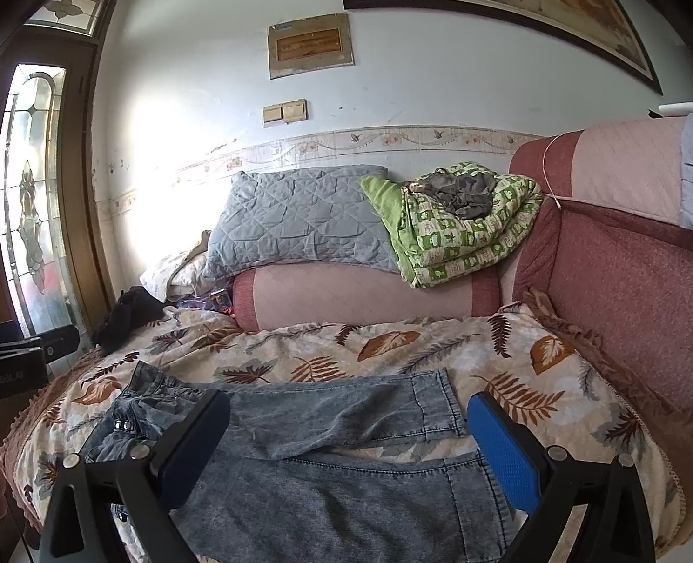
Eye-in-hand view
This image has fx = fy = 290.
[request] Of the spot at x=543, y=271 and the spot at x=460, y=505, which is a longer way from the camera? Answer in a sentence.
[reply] My answer is the spot at x=543, y=271.
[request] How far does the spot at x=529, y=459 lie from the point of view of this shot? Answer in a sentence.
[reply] I'd say 2.3 inches.
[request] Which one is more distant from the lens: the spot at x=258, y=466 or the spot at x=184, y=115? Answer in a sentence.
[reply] The more distant is the spot at x=184, y=115.
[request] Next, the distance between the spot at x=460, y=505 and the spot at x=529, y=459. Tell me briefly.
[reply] Best guess: 10.7 inches.
